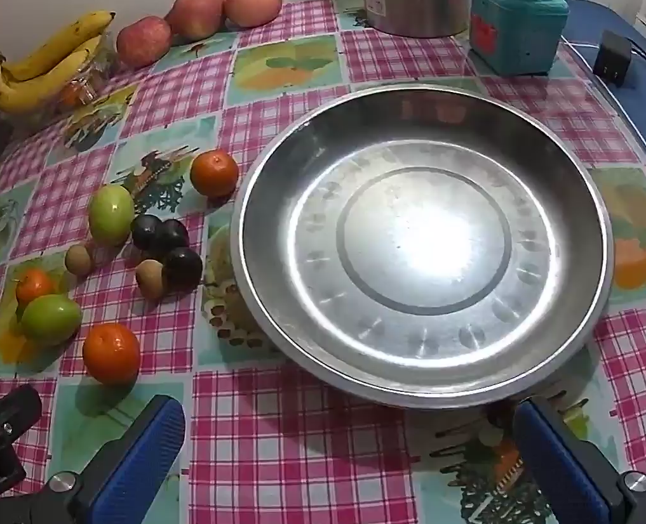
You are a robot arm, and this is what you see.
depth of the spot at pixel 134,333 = 243 mm
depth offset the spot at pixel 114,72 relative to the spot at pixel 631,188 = 229 mm
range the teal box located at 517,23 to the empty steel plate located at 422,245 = 226 mm
